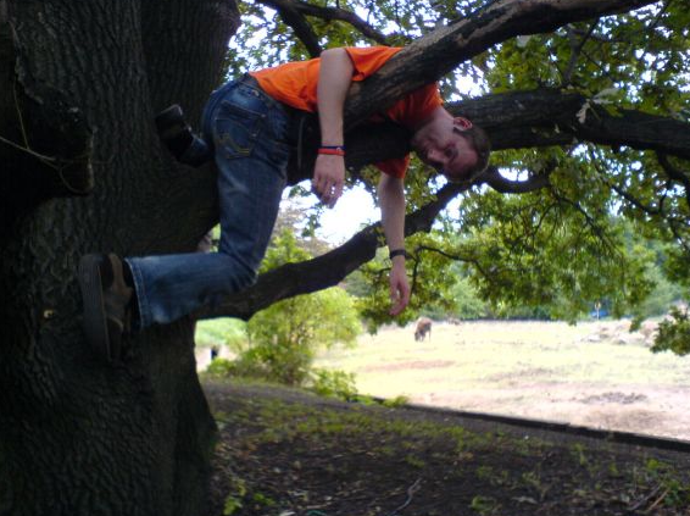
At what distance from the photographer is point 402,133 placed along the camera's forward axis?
428cm

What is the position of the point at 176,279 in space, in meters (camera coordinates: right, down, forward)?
(-0.71, 0.09, 3.34)

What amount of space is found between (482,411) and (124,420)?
6.51m

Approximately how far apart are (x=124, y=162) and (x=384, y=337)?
1876 centimetres

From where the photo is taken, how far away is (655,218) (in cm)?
728

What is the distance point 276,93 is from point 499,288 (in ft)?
18.0

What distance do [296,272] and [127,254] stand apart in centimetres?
271

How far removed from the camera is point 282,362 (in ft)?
40.9

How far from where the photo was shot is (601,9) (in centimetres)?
370

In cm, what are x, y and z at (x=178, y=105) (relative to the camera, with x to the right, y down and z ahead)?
(-91, -83, 432)

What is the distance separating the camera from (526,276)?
8682mm

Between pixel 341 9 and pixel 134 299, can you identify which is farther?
pixel 341 9

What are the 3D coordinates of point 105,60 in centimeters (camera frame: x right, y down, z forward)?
(-115, -95, 380)

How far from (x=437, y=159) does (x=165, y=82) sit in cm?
171

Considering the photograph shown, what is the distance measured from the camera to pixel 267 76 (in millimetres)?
3806

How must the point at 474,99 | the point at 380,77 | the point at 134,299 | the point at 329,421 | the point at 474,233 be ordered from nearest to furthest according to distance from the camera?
the point at 134,299 → the point at 380,77 → the point at 474,99 → the point at 329,421 → the point at 474,233

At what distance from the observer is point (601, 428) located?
763 centimetres

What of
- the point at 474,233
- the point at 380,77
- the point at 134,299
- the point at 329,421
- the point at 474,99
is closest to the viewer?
the point at 134,299

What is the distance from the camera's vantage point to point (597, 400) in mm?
11184

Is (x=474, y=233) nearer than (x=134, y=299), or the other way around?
(x=134, y=299)

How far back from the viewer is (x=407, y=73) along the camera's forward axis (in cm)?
384

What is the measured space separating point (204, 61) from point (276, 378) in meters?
8.29
